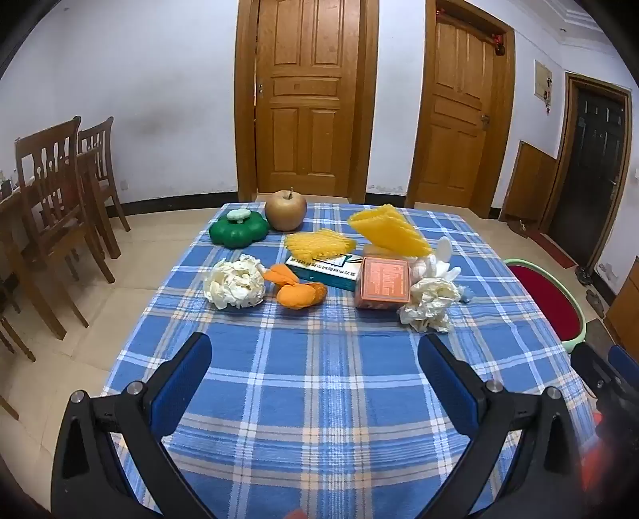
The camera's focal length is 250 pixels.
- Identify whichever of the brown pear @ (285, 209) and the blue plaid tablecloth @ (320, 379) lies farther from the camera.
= brown pear
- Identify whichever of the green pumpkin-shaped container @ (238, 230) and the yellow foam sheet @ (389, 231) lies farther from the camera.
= green pumpkin-shaped container
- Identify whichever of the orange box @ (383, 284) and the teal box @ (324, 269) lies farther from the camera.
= teal box
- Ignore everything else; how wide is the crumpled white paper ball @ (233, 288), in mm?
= 48
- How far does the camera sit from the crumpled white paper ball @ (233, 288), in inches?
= 9.0
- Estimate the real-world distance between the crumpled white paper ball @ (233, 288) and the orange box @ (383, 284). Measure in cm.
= 14.5
